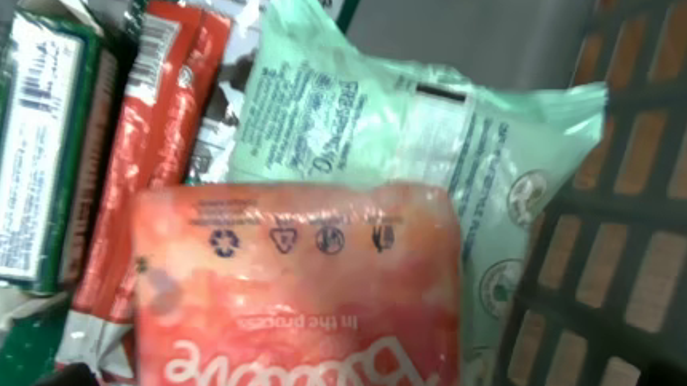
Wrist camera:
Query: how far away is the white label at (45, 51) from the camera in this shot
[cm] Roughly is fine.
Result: 17 centimetres.
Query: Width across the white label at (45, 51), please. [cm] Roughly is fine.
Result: 2 centimetres.
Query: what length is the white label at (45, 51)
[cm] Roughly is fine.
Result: 8 centimetres.
